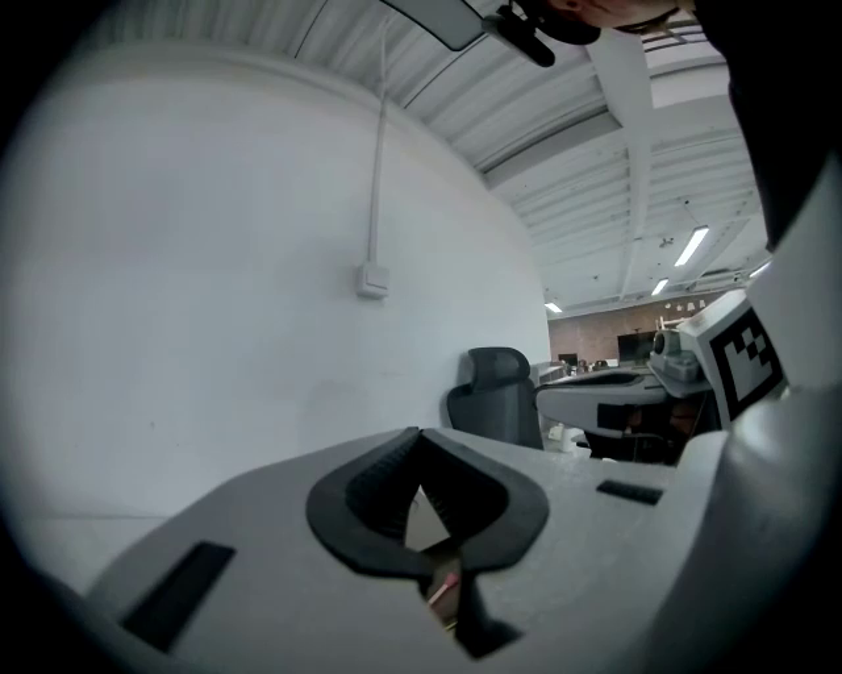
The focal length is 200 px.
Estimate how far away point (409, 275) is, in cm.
67.2
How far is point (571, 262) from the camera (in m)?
2.963
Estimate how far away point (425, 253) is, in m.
0.745
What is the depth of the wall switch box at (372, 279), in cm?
54.9
